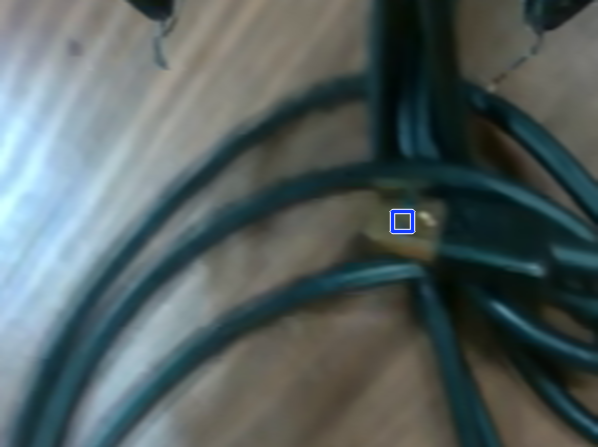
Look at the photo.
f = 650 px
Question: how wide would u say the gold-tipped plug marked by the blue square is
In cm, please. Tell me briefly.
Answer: Probably around 1.3cm.

